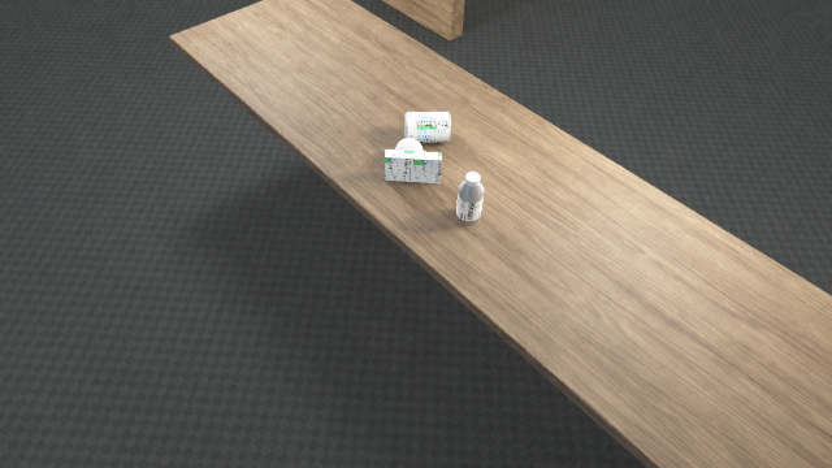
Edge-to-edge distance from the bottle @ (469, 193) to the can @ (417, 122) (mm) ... 201
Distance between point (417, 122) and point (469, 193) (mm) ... 282
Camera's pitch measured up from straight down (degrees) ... 40
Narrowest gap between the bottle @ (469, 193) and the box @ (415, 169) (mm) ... 90
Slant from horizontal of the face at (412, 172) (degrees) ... 90
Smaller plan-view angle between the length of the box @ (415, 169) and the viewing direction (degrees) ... 87
